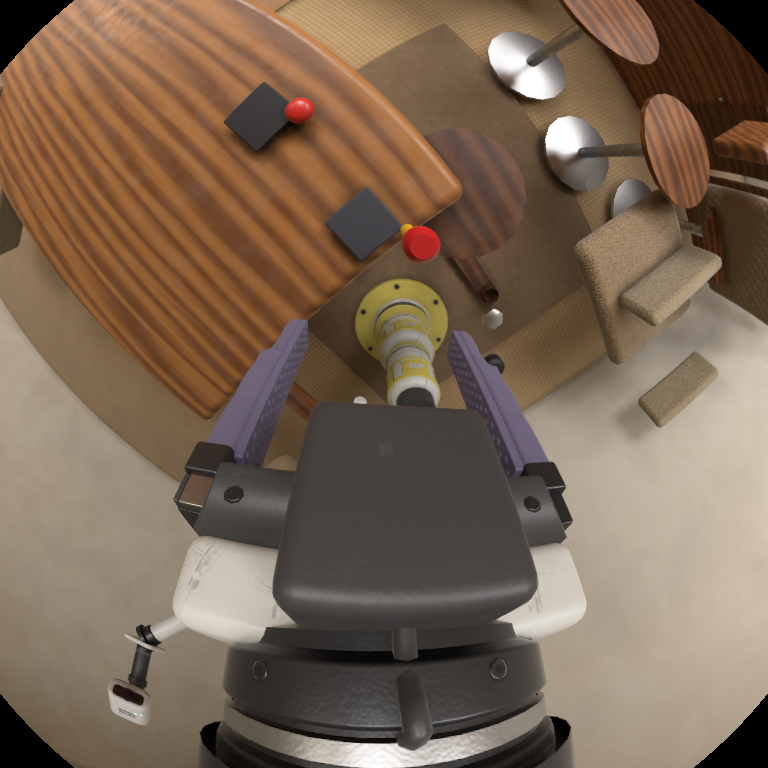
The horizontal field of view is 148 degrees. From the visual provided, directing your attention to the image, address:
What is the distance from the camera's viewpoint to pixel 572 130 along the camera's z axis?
0.737m

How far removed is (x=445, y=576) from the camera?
0.089 feet

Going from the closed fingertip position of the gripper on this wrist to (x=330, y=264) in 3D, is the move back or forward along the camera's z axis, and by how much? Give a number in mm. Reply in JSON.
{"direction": "forward", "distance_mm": 307}

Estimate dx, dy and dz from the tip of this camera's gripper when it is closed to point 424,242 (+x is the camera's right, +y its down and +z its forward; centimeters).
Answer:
(3.9, -10.1, 8.0)

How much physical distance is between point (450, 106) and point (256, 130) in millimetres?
960

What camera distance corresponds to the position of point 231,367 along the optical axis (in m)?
0.585

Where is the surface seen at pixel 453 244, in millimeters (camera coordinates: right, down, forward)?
(131, -264, 509)

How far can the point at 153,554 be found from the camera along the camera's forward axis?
5.100 feet

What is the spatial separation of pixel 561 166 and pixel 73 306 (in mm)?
2858

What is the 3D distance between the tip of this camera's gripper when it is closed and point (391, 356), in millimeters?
832

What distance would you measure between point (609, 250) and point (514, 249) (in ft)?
1.822

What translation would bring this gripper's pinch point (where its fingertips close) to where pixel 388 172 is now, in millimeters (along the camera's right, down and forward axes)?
(10, -306, 220)

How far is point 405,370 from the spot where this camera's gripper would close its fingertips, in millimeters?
704

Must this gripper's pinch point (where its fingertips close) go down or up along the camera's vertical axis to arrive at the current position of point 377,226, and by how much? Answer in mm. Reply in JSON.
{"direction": "up", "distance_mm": 219}

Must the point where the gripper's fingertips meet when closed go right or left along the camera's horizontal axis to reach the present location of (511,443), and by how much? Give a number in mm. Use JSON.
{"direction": "right", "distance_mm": 45}

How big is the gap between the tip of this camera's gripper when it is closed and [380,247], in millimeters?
357

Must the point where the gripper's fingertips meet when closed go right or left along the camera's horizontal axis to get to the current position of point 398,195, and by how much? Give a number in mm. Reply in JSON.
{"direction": "right", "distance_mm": 26}

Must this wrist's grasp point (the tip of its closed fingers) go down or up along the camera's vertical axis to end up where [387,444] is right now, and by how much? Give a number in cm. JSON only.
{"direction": "down", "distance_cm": 3.5}

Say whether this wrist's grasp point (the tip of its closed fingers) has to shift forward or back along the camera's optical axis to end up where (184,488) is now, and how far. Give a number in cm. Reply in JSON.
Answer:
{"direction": "back", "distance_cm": 10.4}

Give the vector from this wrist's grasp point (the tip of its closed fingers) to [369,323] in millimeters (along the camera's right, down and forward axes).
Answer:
(-62, -244, 1142)
